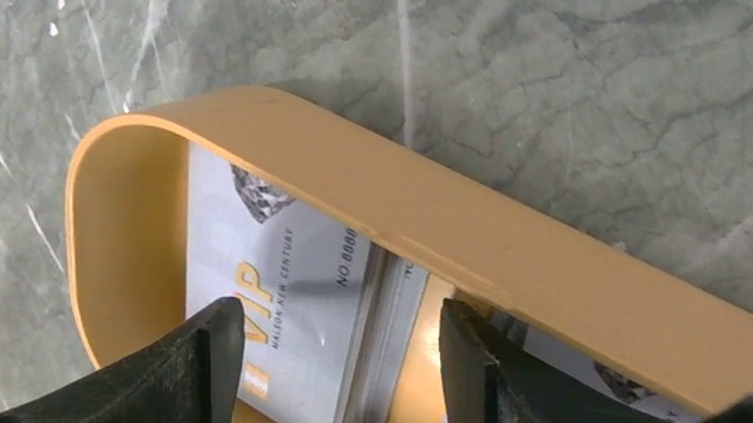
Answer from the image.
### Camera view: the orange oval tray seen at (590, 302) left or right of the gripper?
right

